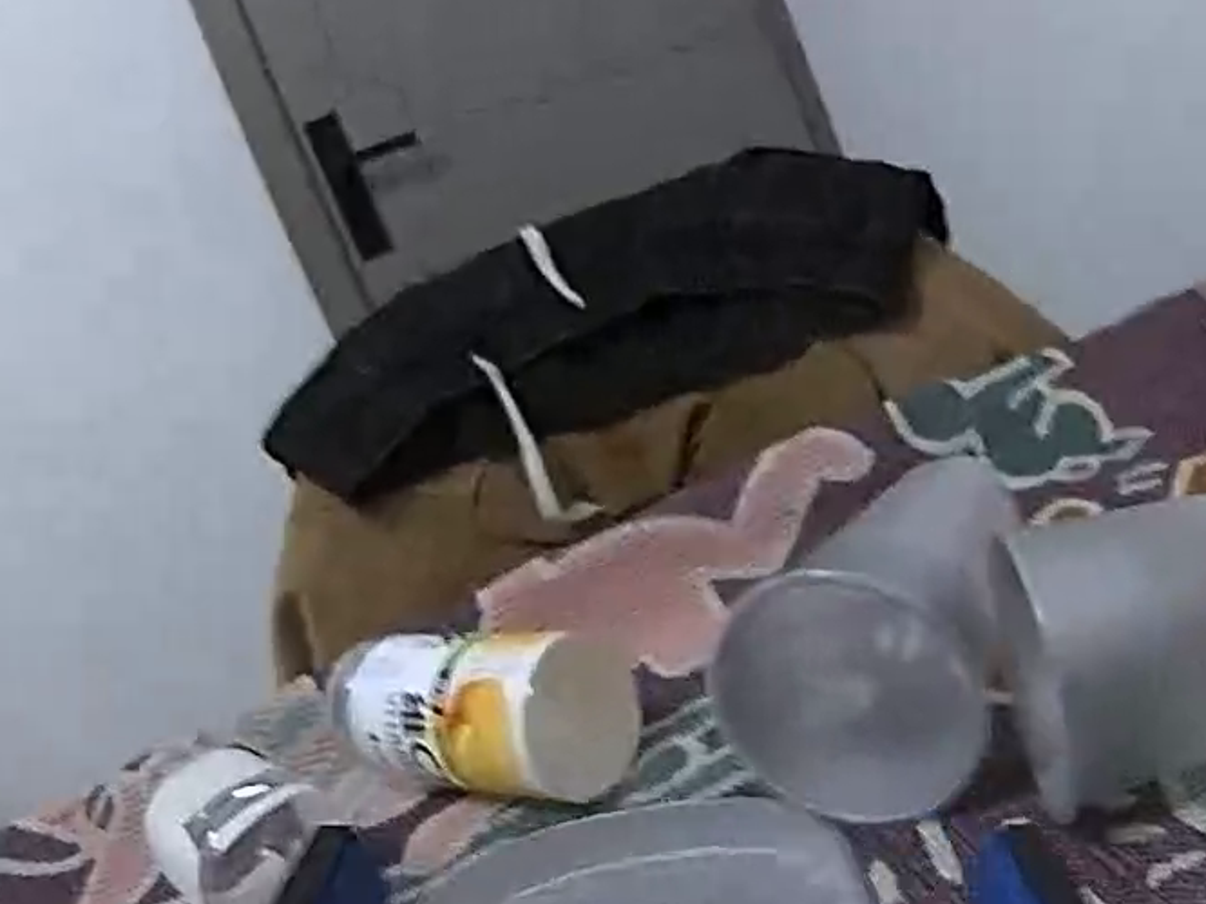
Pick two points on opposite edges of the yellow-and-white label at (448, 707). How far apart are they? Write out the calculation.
True span ≈ 5.7 cm
Opposite edges: (448, 636), (448, 785)
Apparent span = 785 - 636 = 149 px
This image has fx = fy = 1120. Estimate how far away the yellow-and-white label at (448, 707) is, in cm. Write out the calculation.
Depth = focal length × true span / apparent span = 1120 × 5.7 / 149 = 42.8 cm
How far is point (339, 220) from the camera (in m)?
1.63
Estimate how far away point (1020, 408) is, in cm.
55.2
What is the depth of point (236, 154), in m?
1.55
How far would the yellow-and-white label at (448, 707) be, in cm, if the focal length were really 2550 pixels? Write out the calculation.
Depth = focal length × true span / apparent span = 2550 × 5.7 / 149 = 97.6 cm
